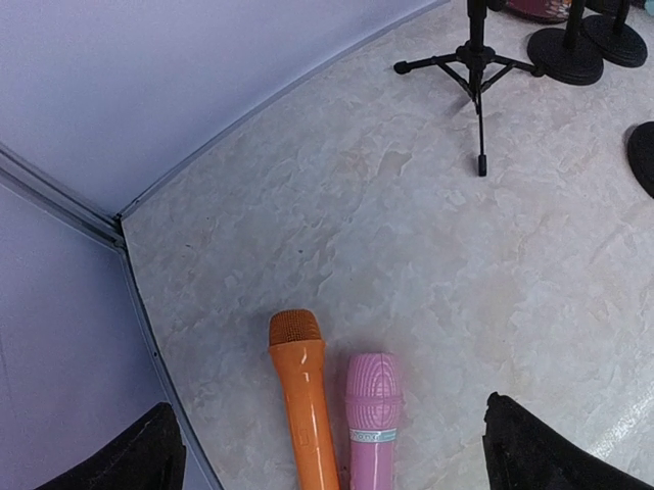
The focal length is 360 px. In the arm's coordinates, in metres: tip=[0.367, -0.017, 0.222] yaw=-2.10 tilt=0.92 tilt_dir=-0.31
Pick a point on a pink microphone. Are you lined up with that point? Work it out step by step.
Pink microphone: at (373, 400)
Going straight down, the gripper lands at: (397, 406)
Offset right in the picture: about -0.017 m
Offset up in the picture: about 0.007 m
Picture right, in the arm's axes = (cos(yaw), sin(yaw)) = (cos(-2.10), sin(-2.10)) = (-0.505, -0.863)
Picture up, in the arm's axes = (-sin(yaw), cos(yaw)) = (0.863, -0.505)
Move = offset right * picture right + offset up * picture up = -0.017 * (-0.505, -0.863) + 0.007 * (0.863, -0.505) = (0.015, 0.011) m
New position = tip + move = (0.367, -0.017) + (0.015, 0.011) = (0.382, -0.006) m
Distance to move = sqrt(0.015^2 + 0.011^2) = 0.019 m
Lined up (within 0.02 m)? 0.019 < 0.02, so yes
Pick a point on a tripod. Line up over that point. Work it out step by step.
Tripod: at (475, 55)
Going straight down, the gripper lands at: (397, 406)
Offset right in the picture: about 0.120 m
Offset up in the picture: about 0.306 m
Picture right, in the arm's axes = (cos(yaw), sin(yaw)) = (cos(-2.10), sin(-2.10)) = (-0.505, -0.863)
Picture up, in the arm's axes = (-sin(yaw), cos(yaw)) = (0.863, -0.505)
Move = offset right * picture right + offset up * picture up = 0.120 * (-0.505, -0.863) + 0.306 * (0.863, -0.505) = (0.203, -0.258) m
New position = tip + move = (0.367, -0.017) + (0.203, -0.258) = (0.570, -0.275) m
Distance to move = sqrt(0.203^2 + (-0.258)^2) = 0.328 m
Already lined up (within 0.02 m)? 0.328 >= 0.02, so no
